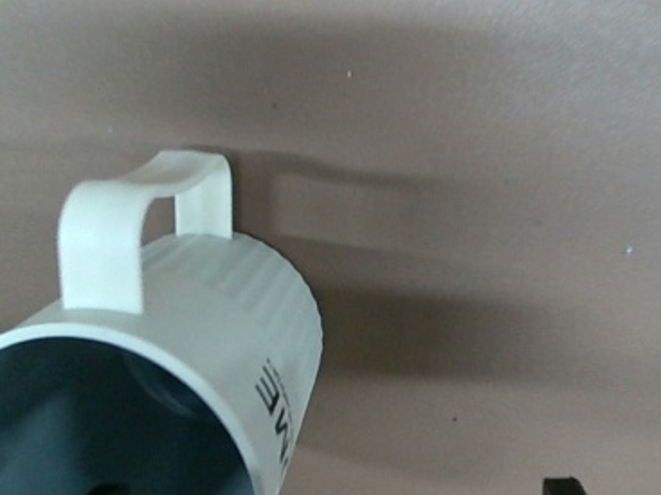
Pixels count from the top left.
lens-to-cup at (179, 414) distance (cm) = 24.2
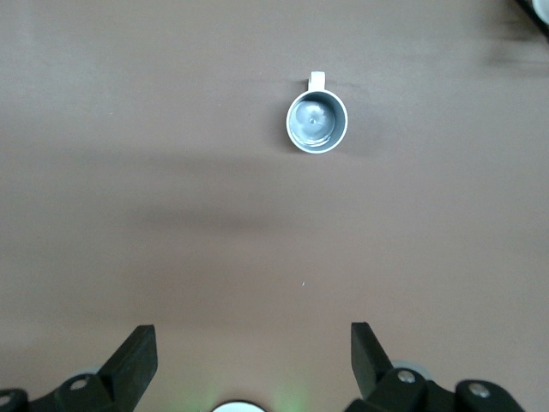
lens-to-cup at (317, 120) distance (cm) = 53.1
